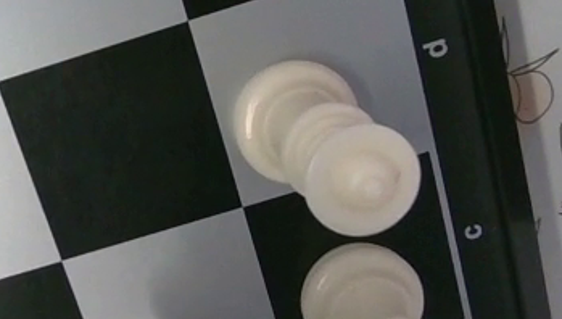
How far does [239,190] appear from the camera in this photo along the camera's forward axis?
4.52 inches

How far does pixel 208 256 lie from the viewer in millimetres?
117

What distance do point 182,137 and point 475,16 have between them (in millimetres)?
50

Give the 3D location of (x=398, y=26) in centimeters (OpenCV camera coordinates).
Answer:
(1.7, -2.1, 11.4)

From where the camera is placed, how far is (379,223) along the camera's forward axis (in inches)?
3.12

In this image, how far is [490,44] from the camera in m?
0.118

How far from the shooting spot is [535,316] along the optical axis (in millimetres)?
131

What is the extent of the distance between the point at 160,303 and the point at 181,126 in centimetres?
3.1

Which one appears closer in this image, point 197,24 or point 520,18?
point 197,24

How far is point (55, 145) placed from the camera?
107 mm

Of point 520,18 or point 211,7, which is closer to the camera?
point 211,7

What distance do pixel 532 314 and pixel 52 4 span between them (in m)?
0.097

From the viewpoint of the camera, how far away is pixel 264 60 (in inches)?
4.36

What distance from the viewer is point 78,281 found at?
0.113 metres

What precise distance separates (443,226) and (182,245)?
4.4 cm

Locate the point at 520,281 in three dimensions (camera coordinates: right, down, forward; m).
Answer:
(0.040, 0.021, 0.129)

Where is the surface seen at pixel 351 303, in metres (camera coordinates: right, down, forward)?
(0.011, 0.023, 0.116)

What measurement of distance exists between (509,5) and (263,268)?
6.5 centimetres

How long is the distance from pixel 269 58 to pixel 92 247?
42mm

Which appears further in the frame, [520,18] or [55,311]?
[520,18]

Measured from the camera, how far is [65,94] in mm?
106
